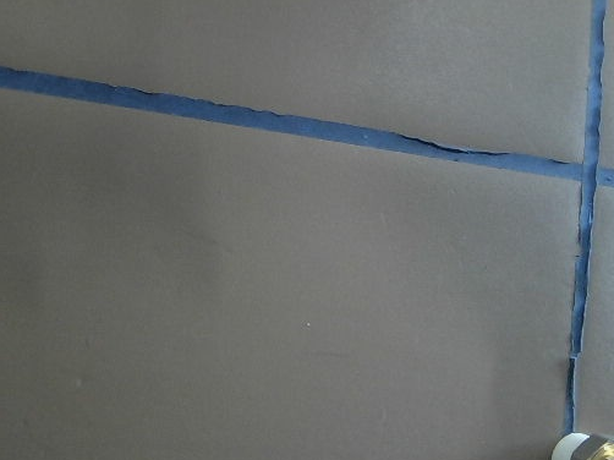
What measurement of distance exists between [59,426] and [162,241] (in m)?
0.097

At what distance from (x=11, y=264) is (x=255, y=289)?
11.2cm

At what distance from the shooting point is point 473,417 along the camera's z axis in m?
0.303

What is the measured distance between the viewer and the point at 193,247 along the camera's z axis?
0.915 ft

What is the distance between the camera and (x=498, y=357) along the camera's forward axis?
30.9cm

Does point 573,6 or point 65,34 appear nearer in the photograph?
point 65,34

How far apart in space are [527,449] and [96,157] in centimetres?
27.3

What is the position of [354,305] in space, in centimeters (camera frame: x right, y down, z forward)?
(2.4, 3.9, 29.4)

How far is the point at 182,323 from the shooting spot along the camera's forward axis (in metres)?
0.275

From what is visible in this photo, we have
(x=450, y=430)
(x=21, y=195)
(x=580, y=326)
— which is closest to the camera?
(x=21, y=195)

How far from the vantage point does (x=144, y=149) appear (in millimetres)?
277

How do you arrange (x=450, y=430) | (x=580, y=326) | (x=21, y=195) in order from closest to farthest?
1. (x=21, y=195)
2. (x=450, y=430)
3. (x=580, y=326)

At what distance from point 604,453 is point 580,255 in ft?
0.350

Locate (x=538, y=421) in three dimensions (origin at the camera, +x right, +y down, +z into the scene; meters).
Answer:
(0.128, 0.106, 0.311)

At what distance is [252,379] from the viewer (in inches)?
11.04

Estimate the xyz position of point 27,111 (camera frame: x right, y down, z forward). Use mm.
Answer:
(-130, -55, 267)

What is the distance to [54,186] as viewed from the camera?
267 millimetres

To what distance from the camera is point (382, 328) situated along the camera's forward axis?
0.296 m

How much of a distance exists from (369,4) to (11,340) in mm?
244

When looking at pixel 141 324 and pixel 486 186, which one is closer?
pixel 141 324

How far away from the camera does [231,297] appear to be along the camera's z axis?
0.922 feet

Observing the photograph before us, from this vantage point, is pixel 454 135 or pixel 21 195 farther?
pixel 454 135

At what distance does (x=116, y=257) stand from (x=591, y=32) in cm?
29.4
